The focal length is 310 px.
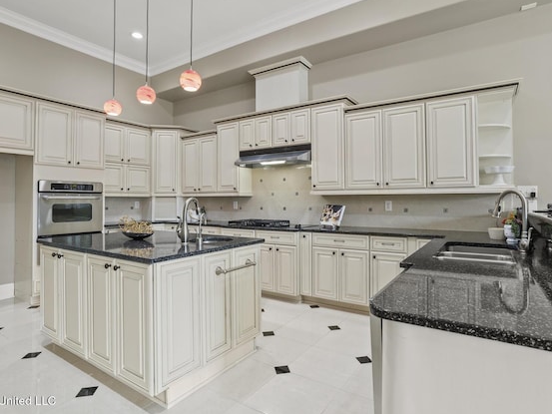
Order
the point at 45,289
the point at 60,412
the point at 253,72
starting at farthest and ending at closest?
1. the point at 253,72
2. the point at 45,289
3. the point at 60,412

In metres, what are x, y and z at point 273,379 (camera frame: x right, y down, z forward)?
(-0.02, 1.19, 2.17)

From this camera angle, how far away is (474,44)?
328 cm

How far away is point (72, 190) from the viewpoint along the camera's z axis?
412 cm

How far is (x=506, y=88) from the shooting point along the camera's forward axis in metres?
2.85

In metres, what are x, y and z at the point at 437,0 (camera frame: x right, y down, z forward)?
(1.58, -2.01, 2.99)

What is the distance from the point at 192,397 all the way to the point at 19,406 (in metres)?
1.01

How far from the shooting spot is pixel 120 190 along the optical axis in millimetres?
4899

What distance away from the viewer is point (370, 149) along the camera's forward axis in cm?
351

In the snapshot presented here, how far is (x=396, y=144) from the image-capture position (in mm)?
3362

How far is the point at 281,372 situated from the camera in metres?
2.25

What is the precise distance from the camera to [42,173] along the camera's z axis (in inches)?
153

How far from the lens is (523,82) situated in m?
3.03

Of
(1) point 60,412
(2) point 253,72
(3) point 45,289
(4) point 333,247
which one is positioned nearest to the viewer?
(1) point 60,412

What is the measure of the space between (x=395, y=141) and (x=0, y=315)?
4664 millimetres

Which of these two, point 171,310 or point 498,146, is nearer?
point 171,310

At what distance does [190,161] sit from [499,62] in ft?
14.2

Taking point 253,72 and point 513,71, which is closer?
point 513,71

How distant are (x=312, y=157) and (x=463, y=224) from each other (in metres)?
1.85

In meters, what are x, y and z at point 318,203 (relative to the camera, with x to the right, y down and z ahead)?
(0.59, -0.05, 4.27)

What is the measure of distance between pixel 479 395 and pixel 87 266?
233cm

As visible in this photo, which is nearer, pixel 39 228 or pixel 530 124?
pixel 530 124

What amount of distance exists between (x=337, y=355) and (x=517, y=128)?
111 inches
